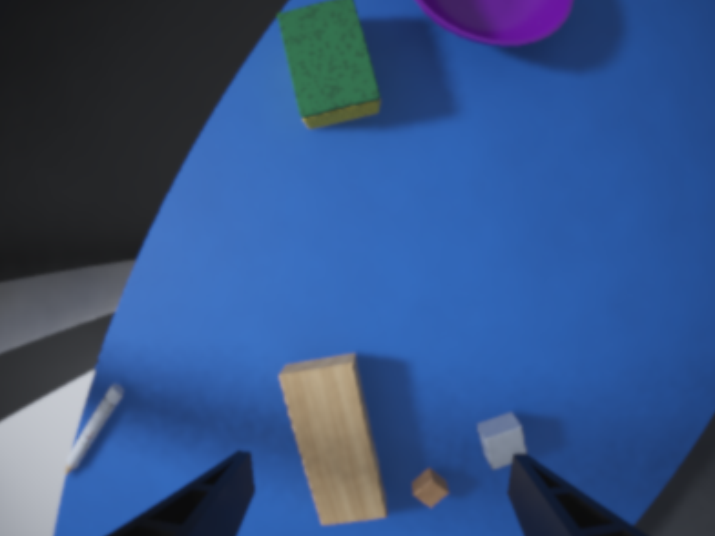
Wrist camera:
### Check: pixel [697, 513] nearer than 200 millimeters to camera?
No.

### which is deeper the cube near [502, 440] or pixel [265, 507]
Pixel [265, 507].

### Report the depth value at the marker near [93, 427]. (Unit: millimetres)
337 millimeters.

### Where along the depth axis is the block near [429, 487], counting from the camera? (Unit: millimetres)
318 millimeters.

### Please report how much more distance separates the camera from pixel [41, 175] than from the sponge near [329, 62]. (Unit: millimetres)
222 millimeters.

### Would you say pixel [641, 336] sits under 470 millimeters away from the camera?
Yes.

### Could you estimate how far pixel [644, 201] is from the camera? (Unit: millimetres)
311 millimeters.

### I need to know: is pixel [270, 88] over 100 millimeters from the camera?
Yes.

